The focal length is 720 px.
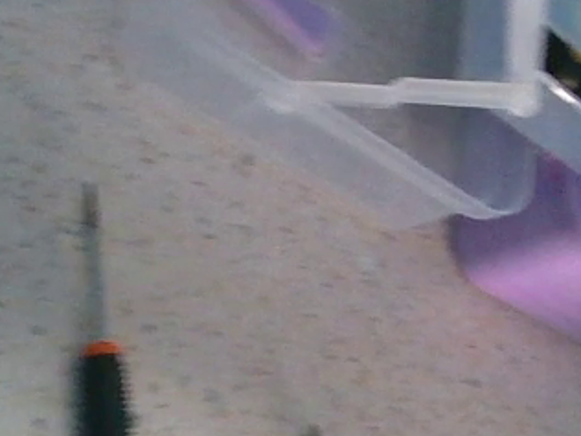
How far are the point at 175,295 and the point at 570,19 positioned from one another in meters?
0.142

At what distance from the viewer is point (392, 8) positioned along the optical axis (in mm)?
351

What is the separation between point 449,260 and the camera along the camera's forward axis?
317 millimetres

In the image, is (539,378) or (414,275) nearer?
(414,275)

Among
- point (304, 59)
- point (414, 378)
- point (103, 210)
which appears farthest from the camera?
point (304, 59)

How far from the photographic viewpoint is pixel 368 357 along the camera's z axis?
0.889ft

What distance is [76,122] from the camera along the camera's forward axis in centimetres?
23.2

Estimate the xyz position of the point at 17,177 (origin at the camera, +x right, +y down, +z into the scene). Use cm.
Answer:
(-8.1, -1.2, 21.4)

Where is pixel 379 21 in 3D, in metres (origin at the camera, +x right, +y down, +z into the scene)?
(0.042, -0.091, 0.341)

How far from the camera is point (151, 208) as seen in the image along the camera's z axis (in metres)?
0.238

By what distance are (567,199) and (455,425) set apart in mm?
101

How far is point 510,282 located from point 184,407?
15.6cm

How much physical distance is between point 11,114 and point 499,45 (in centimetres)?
15.0

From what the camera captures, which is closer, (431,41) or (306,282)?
(306,282)

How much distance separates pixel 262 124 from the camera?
0.248m

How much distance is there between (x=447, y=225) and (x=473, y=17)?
0.349ft

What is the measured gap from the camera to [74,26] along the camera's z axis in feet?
0.799

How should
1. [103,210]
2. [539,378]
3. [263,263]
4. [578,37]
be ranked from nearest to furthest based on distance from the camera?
[578,37] < [103,210] < [263,263] < [539,378]

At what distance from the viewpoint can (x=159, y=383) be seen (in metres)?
0.218

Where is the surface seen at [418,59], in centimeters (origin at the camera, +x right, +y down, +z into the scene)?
(6.1, -7.5, 35.0)

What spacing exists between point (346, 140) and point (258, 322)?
0.226 ft

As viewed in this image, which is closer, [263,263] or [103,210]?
[103,210]

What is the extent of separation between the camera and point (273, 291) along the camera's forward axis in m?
0.255
